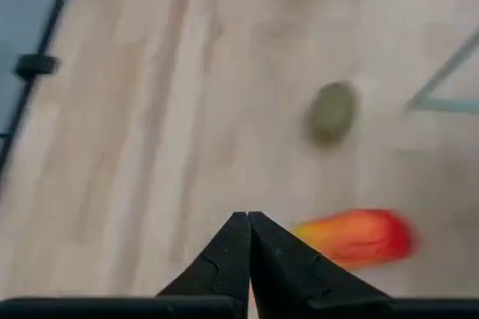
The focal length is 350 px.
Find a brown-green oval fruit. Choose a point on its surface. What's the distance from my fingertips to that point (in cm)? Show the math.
Where the fingertips would meet: pixel (245, 223), depth ≈ 10.9 cm
Brown-green oval fruit: pixel (333, 106), depth ≈ 38.2 cm
Ahead = object depth - fingertip depth = 38.2 - 10.9 = 27.3 cm
Right of the fingertips ≈ 12.4 cm
Down from the fingertips ≈ -8.2 cm
Straight-line distance = √(ahead² + right² + down²) = √(27.3² + 12.4² + (-8.2)²) = 31.1 cm
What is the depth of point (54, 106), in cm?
45.9
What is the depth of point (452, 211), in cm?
38.0
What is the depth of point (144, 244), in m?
0.387
